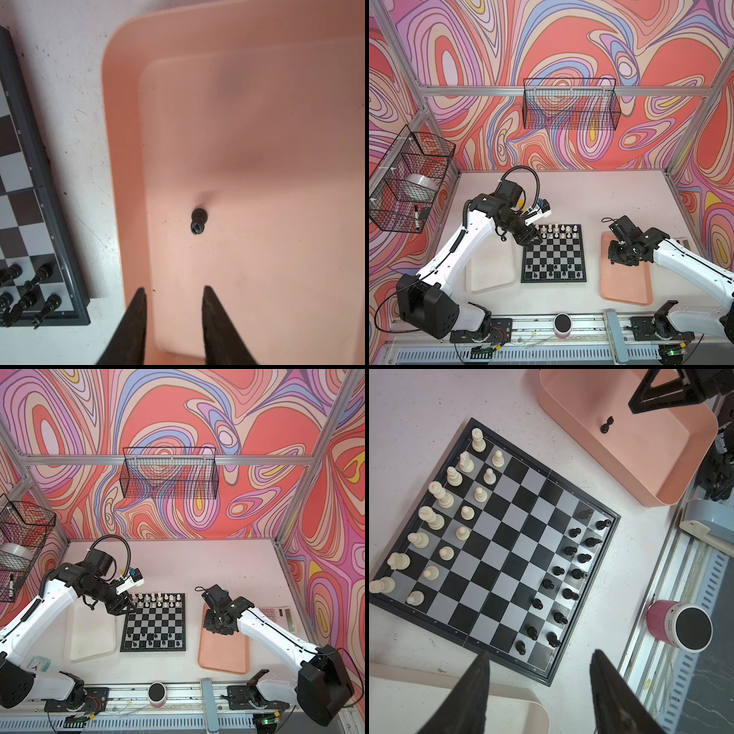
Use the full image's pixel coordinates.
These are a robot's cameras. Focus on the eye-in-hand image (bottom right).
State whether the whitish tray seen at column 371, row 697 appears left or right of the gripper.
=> Left.
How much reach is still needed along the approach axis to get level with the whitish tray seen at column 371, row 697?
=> 8.4 centimeters.
